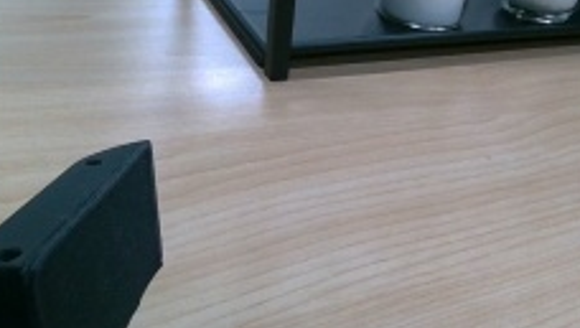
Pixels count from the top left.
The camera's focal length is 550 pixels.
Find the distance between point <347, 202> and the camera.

about 20.9 cm

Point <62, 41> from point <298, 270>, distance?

about 19.3 cm

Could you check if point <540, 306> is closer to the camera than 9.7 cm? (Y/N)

N

